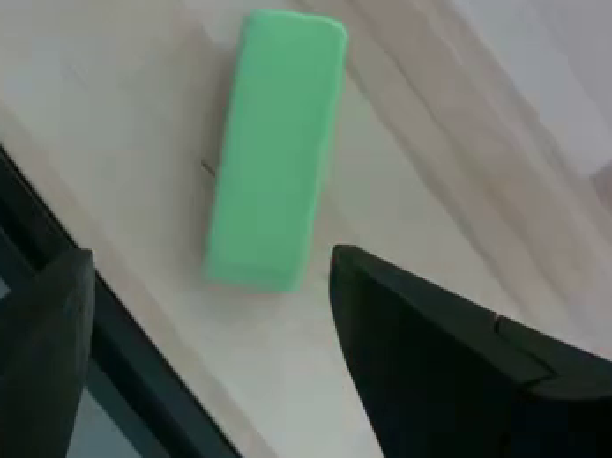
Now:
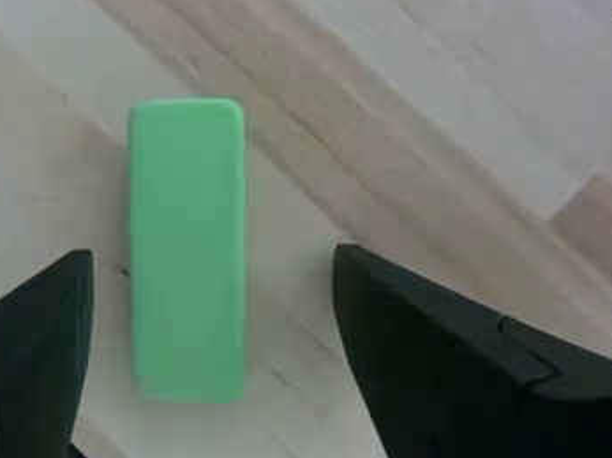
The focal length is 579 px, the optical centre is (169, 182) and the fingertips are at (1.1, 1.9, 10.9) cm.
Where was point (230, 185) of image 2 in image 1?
[324, 100]
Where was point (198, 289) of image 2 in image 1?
[279, 190]
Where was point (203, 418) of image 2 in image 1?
[253, 305]
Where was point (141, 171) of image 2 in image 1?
[245, 78]
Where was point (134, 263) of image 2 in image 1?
[222, 162]
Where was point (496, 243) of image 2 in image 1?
[539, 189]
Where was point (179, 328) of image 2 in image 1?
[255, 221]
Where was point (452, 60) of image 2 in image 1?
[536, 22]
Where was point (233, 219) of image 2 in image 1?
[321, 131]
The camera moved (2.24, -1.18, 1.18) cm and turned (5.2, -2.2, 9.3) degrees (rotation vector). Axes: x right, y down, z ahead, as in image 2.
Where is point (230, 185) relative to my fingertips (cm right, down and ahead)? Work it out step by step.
Same point in image 1: (324, 100)
Lens distortion: small
Without the rotation = (324, 100) rotated by (-5.2, 2.2, -9.3) degrees = (335, 127)
Disparity in x = 335 − 230 = 105 px
Pixels from centre = 335 − 169 = 166 px
Depth = (focal length × move right − pixels from centre × move ahead) / disparity = (579 × 2.24 − 166 × 1.18) / 105 = (1296.96 − 195.88) / 105 = 1101.08 / 105 = 10.5 cm
Right of the camera = (x − centre x) × depth / focal length = (230 − 169) × 10.5 / 579 = 1.1 cm
Down from the camera = (y − centre y) × depth / focal length = (185 − 182) × 10.5 / 579 = 0.1 cm
Offset = (right, down, depth) − fingertips = (1.1, 0.1, 10.5) − (1.1, 1.9, 10.9) = (0.0, -1.8, -0.4) cm
Between the fingers? no
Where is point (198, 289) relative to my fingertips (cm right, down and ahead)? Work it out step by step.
Same point in image 1: (279, 190)
Lens distortion: small
Without the rotation = (279, 190) rotated by (-5.2, 2.2, -9.3) degrees = (307, 223)
Disparity in x = 307 − 198 = 109 px
Pixels from centre = 307 − 169 = 138 px
Depth = (focal length × move right − pixels from centre × move ahead) / disparity = (579 × 2.24 − 138 × 1.18) / 109 = (1296.96 − 162.84) / 109 = 1134.12 / 109 = 10.4 cm
Right of the camera = (x − centre x) × depth / focal length = (198 − 169) × 10.4 / 579 = 0.5 cm
Down from the camera = (y − centre y) × depth / focal length = (289 − 182) × 10.4 / 579 = 1.9 cm
Offset = (right, down, depth) − fingertips = (0.5, 1.9, 10.4) − (1.1, 1.9, 10.9) = (-0.6, 0.0, -0.5) cm
Between the fingers? yes
